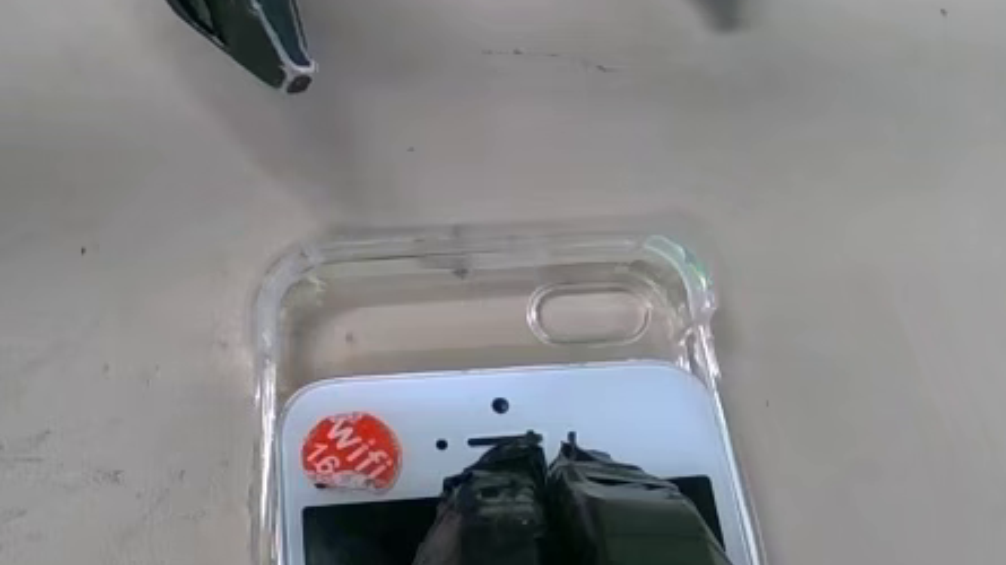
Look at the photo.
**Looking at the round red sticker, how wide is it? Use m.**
About 0.011 metres, judging by the image.

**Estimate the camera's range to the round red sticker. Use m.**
Somewhere near 0.103 metres.

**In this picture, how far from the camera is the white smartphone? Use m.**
Around 0.109 metres.

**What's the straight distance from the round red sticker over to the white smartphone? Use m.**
It comes to 0.036 metres.

